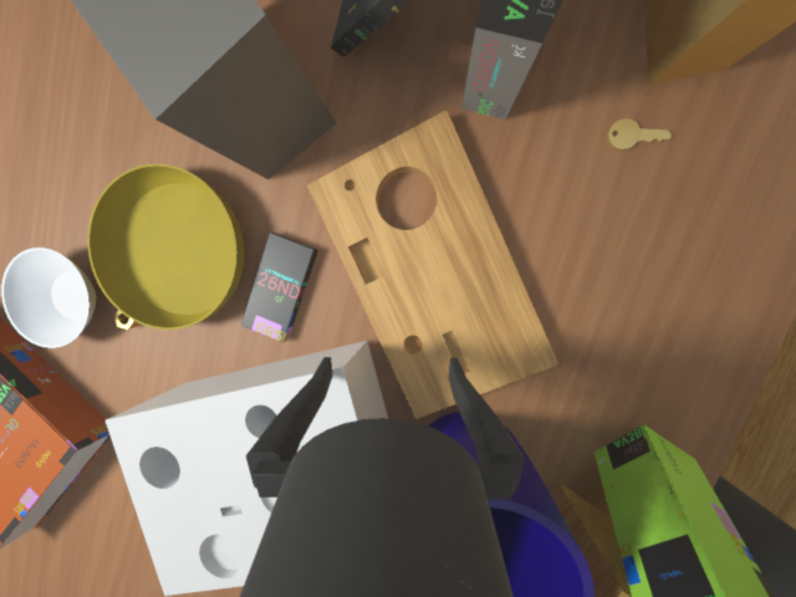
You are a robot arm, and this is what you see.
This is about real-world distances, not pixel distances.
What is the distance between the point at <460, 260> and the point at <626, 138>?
5.4 inches

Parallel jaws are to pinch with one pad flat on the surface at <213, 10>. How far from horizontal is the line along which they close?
90°

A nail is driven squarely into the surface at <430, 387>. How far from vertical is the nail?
0°

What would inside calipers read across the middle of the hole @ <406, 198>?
1.7 inches

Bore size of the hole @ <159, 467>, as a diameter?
1.2 inches

